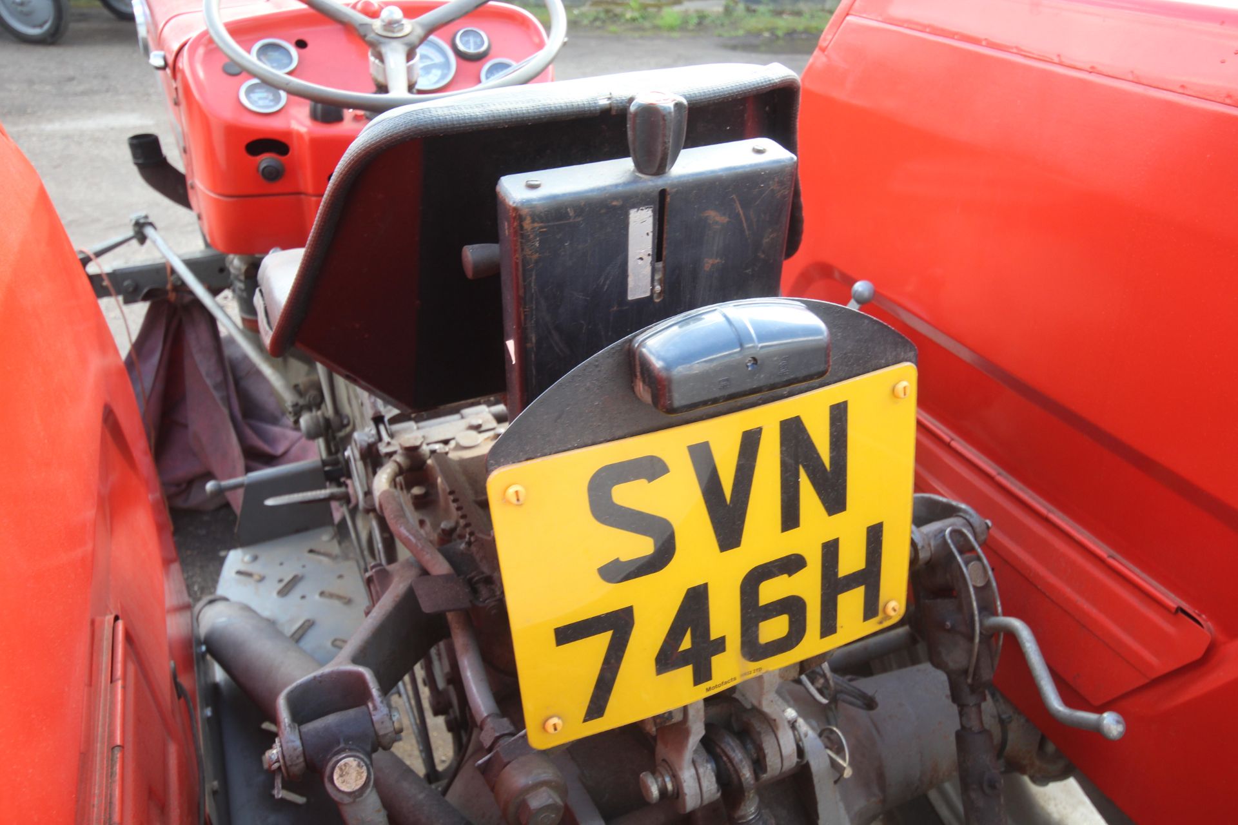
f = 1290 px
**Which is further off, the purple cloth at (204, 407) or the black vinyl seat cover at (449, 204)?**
The purple cloth, by depth.

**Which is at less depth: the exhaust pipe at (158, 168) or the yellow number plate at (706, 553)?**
The yellow number plate, by the look of it.

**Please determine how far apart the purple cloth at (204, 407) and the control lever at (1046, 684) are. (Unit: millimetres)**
Around 1341 mm.

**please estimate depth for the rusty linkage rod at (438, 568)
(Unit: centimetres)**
Approximately 102.1 cm.

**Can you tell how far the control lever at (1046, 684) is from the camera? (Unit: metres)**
Roughly 0.912 m.

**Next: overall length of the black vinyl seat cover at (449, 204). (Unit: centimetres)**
Somewhere around 42.3 cm.

